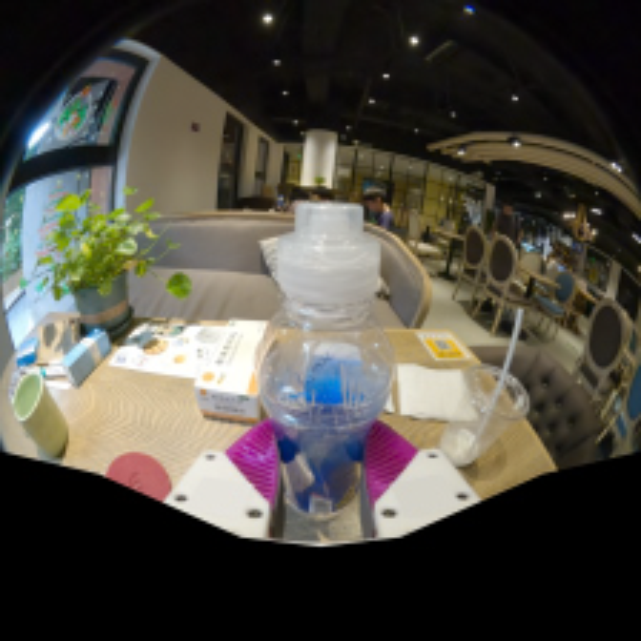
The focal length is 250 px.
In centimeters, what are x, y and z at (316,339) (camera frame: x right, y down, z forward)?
(-0.2, 0.7, 8.5)

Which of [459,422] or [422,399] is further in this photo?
[422,399]

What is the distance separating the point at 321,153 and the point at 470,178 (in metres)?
4.197

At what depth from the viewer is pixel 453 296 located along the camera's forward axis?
291.7cm

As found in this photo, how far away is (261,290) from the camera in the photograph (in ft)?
3.855

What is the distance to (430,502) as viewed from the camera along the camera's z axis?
2.43 inches

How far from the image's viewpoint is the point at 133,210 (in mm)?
1325

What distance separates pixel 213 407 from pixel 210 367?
0.049 m

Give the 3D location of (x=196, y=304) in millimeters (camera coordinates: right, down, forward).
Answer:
(-540, -62, 975)

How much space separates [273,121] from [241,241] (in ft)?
16.342

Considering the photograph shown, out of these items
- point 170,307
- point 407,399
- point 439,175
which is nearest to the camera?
point 407,399

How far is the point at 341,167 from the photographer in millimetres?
5198

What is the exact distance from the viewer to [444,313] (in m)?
2.459

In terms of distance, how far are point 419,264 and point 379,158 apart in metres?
5.559

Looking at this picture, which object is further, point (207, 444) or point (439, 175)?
point (439, 175)

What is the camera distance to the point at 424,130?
385.8 centimetres

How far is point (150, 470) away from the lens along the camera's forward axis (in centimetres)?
17.9

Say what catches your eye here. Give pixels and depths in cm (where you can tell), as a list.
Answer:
- clear plastic water bottle [324,344]
- green cup [32,410]
- wooden table [144,416]: 24.3 cm
- clear glass cup [473,419]
- printed card [196,350]: 38.2 cm
- napkin [436,390]: 35.8 cm
